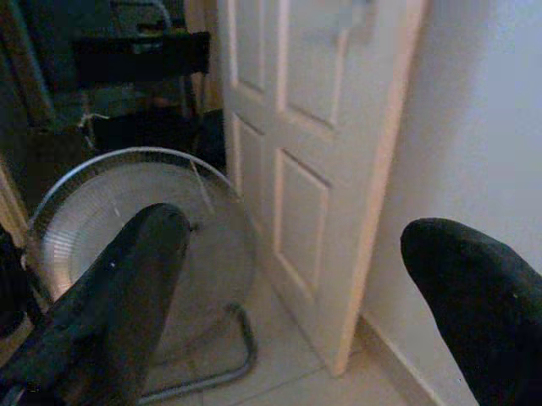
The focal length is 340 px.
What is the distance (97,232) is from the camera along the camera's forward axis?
0.649 meters

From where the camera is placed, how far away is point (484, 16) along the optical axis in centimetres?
44.5

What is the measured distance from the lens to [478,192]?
50.7cm

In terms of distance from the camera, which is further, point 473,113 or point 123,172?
point 123,172

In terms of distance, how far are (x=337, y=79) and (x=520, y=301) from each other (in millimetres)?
539

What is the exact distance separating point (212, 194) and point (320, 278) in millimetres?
301

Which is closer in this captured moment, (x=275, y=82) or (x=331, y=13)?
(x=331, y=13)

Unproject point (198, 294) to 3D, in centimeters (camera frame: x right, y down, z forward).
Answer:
(-15.4, 20.1, 72.4)

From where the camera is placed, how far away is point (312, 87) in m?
0.623

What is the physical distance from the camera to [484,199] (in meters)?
0.501

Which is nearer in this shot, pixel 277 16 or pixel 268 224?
pixel 277 16

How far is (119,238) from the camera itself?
8.2 cm

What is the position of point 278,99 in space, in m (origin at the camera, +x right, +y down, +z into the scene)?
(0.014, -0.220, 0.757)

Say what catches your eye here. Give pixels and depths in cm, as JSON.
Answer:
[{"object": "fan", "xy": [100, 213], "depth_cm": 65.0}]

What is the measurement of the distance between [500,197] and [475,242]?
48.7 centimetres

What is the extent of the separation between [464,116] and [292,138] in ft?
1.094

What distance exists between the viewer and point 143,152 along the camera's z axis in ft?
2.219

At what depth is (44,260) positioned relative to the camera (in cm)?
62.3
